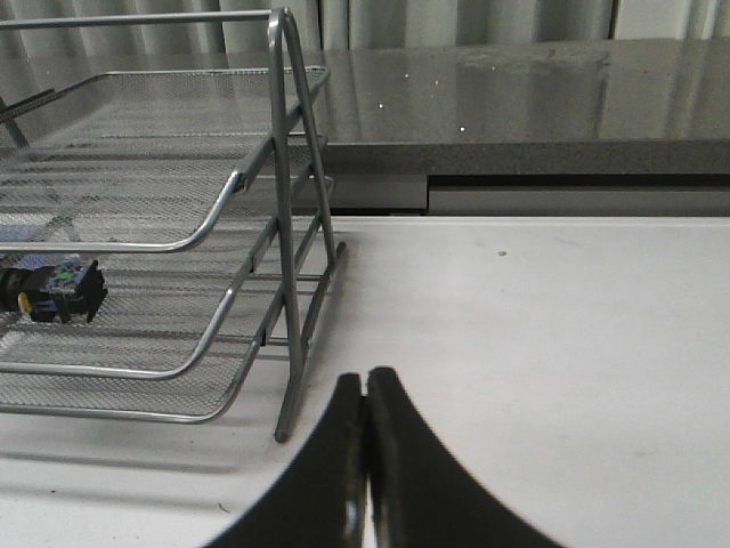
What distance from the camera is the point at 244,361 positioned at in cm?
37.4

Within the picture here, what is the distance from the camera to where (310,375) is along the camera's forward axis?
1.505ft

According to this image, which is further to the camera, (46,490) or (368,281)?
(368,281)

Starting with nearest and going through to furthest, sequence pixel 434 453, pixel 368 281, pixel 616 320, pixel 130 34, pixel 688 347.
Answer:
pixel 434 453
pixel 688 347
pixel 616 320
pixel 368 281
pixel 130 34

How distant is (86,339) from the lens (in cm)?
50.0

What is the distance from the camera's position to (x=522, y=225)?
2.175 ft

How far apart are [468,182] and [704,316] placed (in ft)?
0.953

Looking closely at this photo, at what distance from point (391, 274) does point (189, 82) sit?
11.88 inches

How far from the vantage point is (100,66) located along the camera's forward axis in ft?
3.516

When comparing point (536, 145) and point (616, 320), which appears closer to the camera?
point (616, 320)

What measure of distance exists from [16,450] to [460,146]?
19.85 inches

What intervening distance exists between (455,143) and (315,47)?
72.1 cm

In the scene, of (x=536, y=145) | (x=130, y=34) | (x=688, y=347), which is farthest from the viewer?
(x=130, y=34)

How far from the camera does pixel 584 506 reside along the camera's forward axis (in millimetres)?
345

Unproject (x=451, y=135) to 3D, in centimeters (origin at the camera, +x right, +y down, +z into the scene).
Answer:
(10.6, -14.8, 66.4)

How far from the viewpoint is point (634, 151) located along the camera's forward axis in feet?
2.019

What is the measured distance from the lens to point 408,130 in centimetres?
68.5

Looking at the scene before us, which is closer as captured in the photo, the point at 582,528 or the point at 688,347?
the point at 582,528

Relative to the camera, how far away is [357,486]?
7.4cm

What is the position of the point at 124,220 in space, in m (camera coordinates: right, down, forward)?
(-0.149, -0.025, 0.356)

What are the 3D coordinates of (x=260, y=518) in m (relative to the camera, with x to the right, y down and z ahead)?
(-0.012, 0.030, 0.066)

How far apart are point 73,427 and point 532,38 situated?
111.9 centimetres

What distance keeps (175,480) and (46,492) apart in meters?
0.084
